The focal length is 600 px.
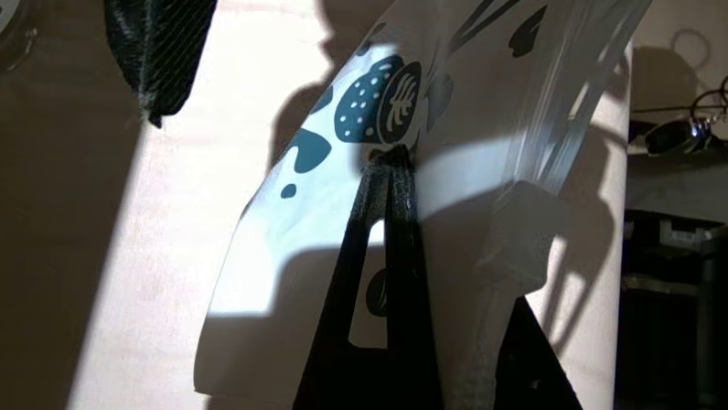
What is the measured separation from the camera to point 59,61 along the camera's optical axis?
0.810ft

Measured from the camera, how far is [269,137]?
0.24m

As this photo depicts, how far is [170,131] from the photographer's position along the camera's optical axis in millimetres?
242

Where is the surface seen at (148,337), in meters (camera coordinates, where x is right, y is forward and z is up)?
(-0.081, 0.223, -0.049)

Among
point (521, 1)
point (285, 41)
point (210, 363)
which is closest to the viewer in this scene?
point (521, 1)

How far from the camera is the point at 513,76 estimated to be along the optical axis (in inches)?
3.60

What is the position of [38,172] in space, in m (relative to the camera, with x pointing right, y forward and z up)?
(-0.130, 0.236, 0.013)

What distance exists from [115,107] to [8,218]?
0.06 metres

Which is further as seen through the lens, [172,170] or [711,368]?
[711,368]

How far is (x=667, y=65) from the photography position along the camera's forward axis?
1.12 meters

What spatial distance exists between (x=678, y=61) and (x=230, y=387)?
1.15m

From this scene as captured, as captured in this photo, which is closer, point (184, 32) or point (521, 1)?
point (184, 32)

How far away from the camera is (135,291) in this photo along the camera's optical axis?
0.745ft

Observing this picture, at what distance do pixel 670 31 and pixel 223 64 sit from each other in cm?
112.1

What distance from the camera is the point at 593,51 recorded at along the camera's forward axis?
0.08m

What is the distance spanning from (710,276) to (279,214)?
485 millimetres

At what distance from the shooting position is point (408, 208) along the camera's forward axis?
0.341ft

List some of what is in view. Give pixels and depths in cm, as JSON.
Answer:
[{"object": "bag", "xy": [504, 34], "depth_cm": 10.1}]
